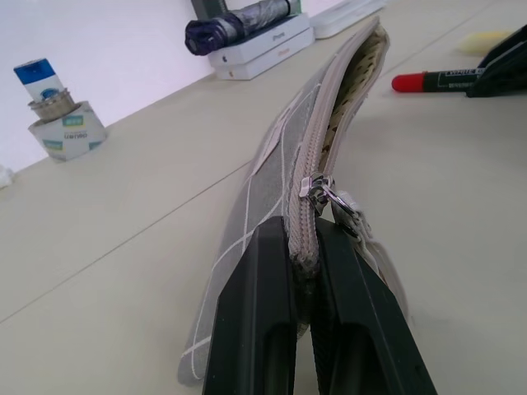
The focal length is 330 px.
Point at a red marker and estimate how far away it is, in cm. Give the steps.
Position in the image: (454, 80)
Endpoints: (392, 84), (476, 79)
Size in the image = √((476 - 392)² + (84 - 79)²) = 84 px
Physical size ≈ 7.4 cm
Distance = focal length · physical size / size in the image = 330 · 7.4 / 84 = 29.1 cm
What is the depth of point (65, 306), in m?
0.219
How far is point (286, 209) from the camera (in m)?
0.082
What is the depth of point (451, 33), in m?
0.412
